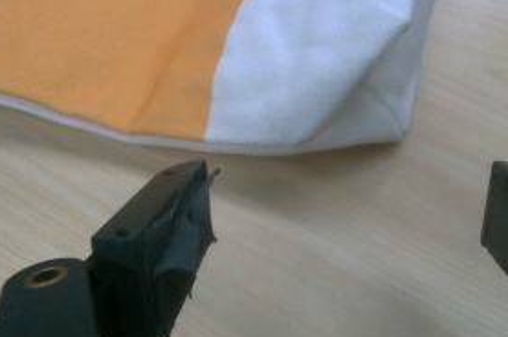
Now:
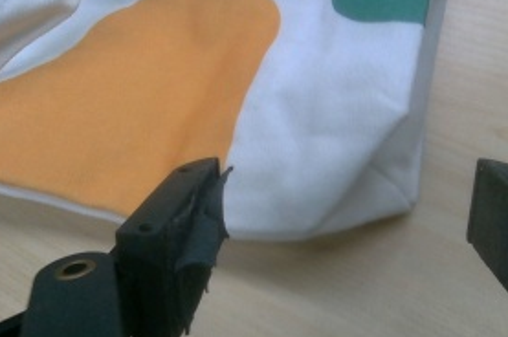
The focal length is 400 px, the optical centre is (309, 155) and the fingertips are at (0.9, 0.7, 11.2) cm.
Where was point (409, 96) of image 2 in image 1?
[412, 5]
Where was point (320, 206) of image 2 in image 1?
[311, 116]
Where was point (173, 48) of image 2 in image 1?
out of view
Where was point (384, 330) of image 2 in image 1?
[367, 253]
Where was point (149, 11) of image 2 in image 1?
out of view
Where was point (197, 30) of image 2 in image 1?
out of view
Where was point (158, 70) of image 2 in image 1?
out of view
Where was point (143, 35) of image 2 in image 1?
out of view
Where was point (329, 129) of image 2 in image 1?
[325, 38]
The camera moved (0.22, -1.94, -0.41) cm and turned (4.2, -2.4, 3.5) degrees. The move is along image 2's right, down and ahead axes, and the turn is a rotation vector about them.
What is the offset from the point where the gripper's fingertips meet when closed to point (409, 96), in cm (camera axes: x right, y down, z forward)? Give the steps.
Same point in image 1: (412, 5)
Lens distortion: small
With the camera's turn undone = (412, 5) rotated by (-4.2, 2.4, -3.5) degrees = (419, 30)
Disparity in y = 30 − 96 = -66 px
Pixels from centre = 30 − 155 = -125 px
Depth = (focal length × move down − pixels from centre × move ahead) ÷ disparity = (400 × (-1.94) − (-125) × (-0.41)) ÷ (-66) = (-776 − 51.25) ÷ (-66) = -827.25 ÷ (-66) = 12.5 cm
Right of the camera = (x − centre x) × depth ÷ focal length = (409 − 309) × 12.5 ÷ 400 = 3.1 cm
Down from the camera = (y − centre y) × depth ÷ focal length = (96 − 155) × 12.5 ÷ 400 = -1.8 cm
From the fingertips = (right, down, depth) − fingertips = (3.1, -1.8, 12.5) − (0.9, 0.7, 11.2) = (2.2, -2.5, 1.3) cm
Between the fingers? no
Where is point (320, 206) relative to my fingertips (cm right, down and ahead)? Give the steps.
Same point in image 1: (311, 116)
Lens distortion: small
With the camera's turn undone = (311, 116) rotated by (-4.2, 2.4, -3.5) degrees = (326, 145)
Disparity in y = 145 − 206 = -61 px
Pixels from centre = 145 − 155 = -10 px
Depth = (focal length × move down − pixels from centre × move ahead) ÷ disparity = (400 × (-1.94) − (-10) × (-0.41)) ÷ (-61) = (-776 − 4.1) ÷ (-61) = -780.1 ÷ (-61) = 12.8 cm
Right of the camera = (x − centre x) × depth ÷ focal length = (320 − 309) × 12.8 ÷ 400 = 0.4 cm
Down from the camera = (y − centre y) × depth ÷ focal length = (206 − 155) × 12.8 ÷ 400 = 1.6 cm
From the fingertips = (right, down, depth) − fingertips = (0.4, 1.6, 12.8) − (0.9, 0.7, 11.2) = (-0.5, 0.9, 1.6) cm
Between the fingers? maybe
